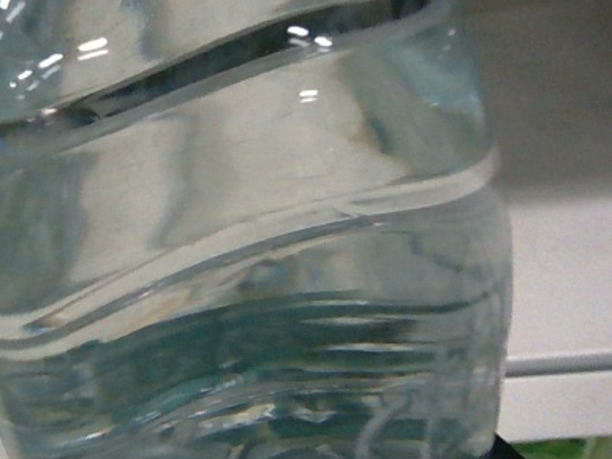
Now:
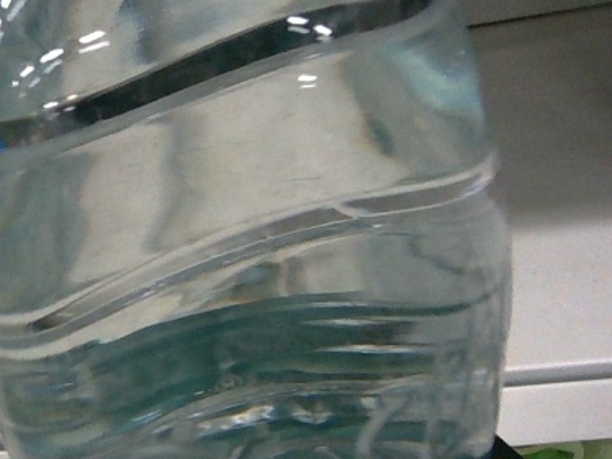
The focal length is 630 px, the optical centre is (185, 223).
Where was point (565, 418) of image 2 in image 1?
[582, 406]
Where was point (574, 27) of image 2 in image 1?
out of view
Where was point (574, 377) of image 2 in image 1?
[594, 362]
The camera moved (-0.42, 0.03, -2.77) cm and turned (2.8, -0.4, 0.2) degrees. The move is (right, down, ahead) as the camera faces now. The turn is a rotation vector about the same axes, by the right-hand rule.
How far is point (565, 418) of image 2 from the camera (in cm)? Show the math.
In image 1: (582, 406)
Lens distortion: too large to triangulate
Estimated depth ≈ 29.0 cm
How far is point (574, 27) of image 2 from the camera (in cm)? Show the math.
In image 1: out of view, so can't triangulate
Estimated depth ≈ 53.2 cm
